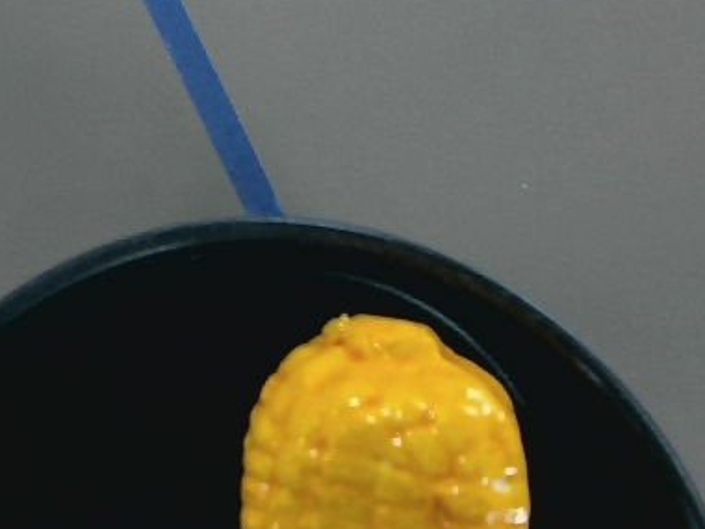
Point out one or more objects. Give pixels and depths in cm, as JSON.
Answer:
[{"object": "corn", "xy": [386, 494], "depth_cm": 15.8}]

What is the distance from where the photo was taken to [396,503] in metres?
0.158

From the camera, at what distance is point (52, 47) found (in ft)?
0.802

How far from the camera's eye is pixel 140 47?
24.5 centimetres

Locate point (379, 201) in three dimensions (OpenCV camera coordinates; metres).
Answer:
(0.008, -0.018, 0.246)

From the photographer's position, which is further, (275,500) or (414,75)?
(414,75)

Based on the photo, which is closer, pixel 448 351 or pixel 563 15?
pixel 448 351

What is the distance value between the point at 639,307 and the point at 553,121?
57 mm

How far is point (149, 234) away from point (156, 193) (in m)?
0.012

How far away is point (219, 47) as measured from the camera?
245 mm

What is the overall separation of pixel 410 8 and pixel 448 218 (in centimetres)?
6.2

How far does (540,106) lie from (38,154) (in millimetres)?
147

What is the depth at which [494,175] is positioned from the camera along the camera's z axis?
246 millimetres

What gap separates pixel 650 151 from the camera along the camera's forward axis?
0.246 metres

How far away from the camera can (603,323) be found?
24.7cm

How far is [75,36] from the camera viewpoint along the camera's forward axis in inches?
9.63

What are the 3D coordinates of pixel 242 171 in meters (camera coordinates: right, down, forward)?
(-0.032, -0.027, 0.245)

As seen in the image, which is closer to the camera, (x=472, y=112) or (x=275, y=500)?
(x=275, y=500)
